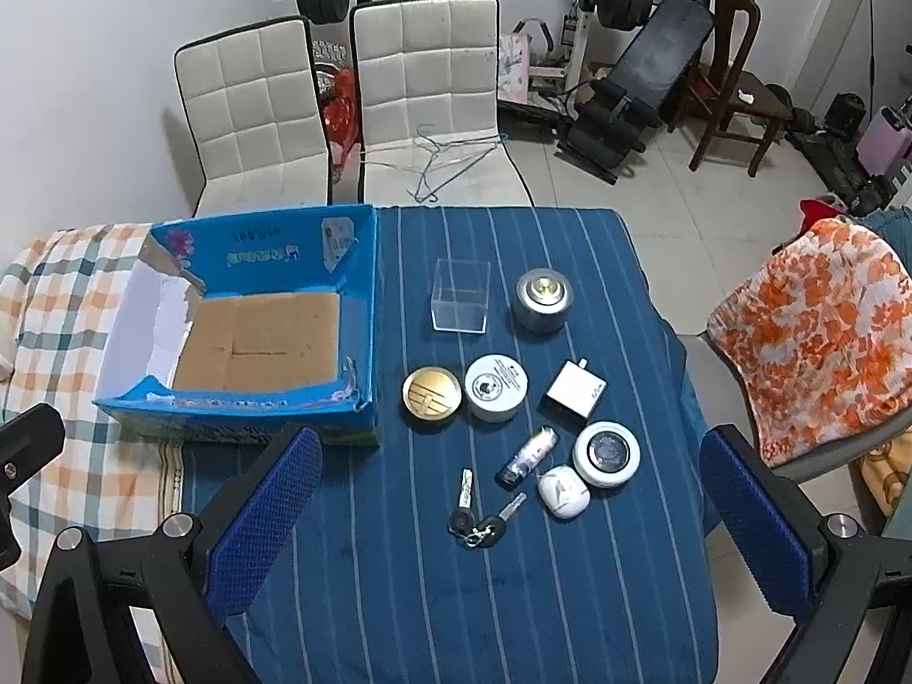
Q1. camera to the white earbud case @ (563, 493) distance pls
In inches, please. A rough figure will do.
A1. Approximately 17 inches

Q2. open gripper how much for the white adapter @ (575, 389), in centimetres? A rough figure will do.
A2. Approximately 5 centimetres

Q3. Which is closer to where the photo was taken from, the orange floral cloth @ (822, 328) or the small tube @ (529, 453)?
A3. The small tube

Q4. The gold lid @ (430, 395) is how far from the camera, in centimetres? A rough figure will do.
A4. Approximately 47 centimetres

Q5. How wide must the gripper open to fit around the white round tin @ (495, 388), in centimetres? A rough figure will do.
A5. Approximately 7 centimetres

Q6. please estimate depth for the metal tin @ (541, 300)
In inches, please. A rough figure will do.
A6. Approximately 21 inches

